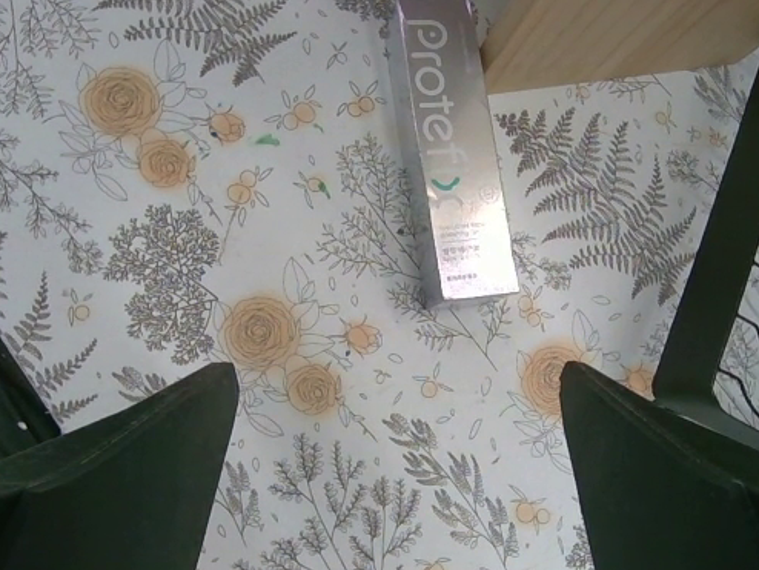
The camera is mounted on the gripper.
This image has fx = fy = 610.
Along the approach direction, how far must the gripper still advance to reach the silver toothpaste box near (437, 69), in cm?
22.3
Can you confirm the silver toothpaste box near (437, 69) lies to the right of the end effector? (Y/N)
Y
